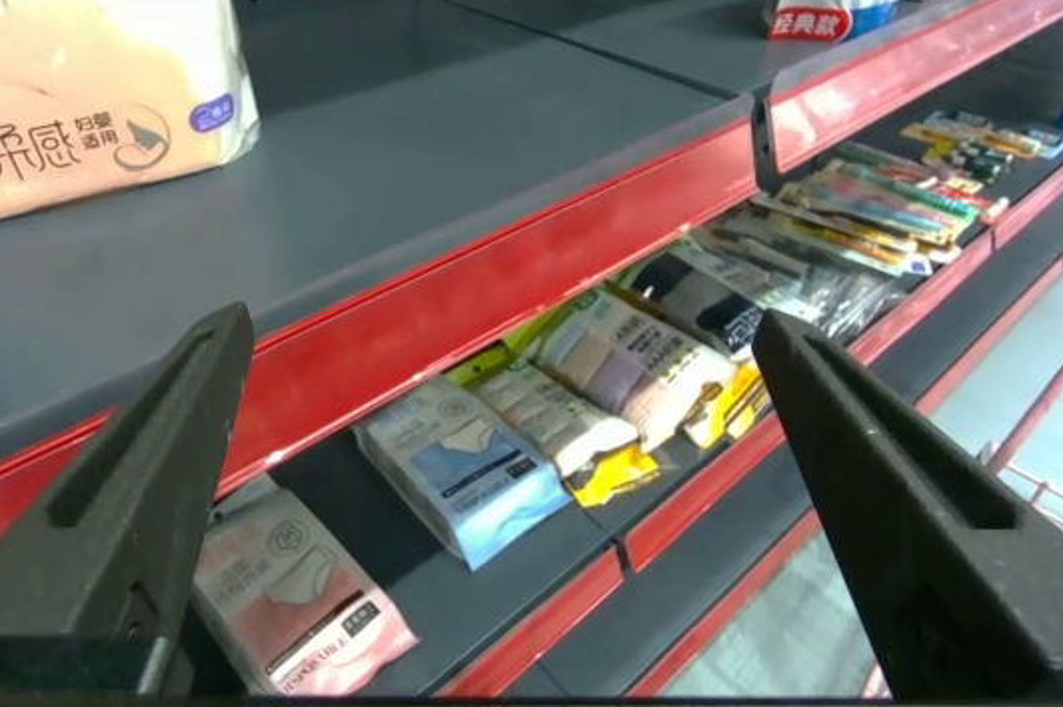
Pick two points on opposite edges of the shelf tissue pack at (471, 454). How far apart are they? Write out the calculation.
Actual span ~ 12.6 cm
Opposite edges: (412, 506), (506, 426)
Apparent span = sqrt((506 - 412)**2 + (506 - 426)**2) = 123 px
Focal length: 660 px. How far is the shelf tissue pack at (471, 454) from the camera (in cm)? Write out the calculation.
Depth = focal length * actual span / apparent span = 660 * 12.6 / 123 = 67.6 cm
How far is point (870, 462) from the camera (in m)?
0.090
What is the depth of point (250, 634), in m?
0.534
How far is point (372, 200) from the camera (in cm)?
27.0
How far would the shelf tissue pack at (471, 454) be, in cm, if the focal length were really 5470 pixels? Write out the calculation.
Depth = focal length * actual span / apparent span = 5470 * 12.6 / 123 = 560.3 cm
